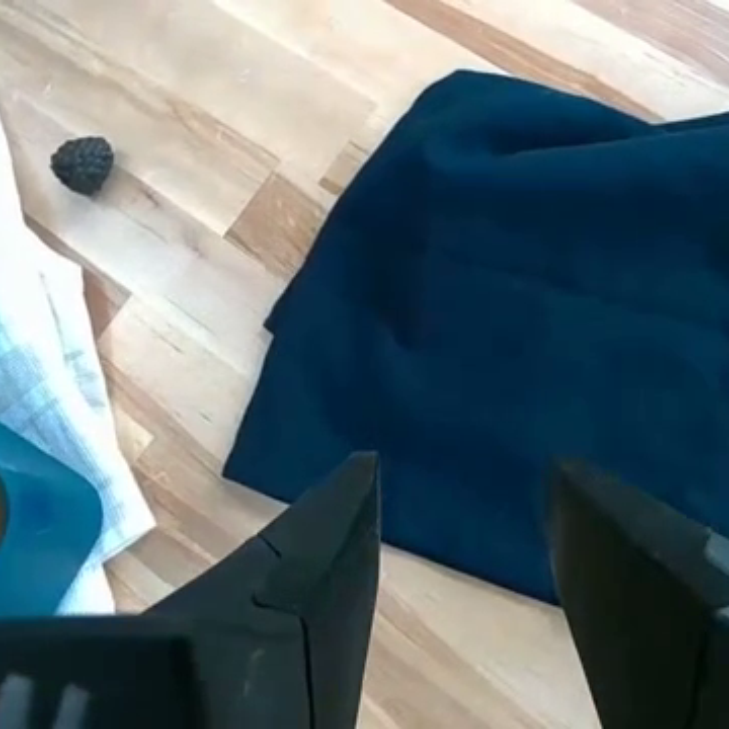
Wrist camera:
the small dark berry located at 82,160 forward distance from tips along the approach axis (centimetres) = 21.1
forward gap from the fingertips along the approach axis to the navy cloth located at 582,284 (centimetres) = 15.6
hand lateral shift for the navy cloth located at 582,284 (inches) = right: 2.3
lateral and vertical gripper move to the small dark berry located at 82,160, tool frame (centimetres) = left: 15.7 and up: 3.9
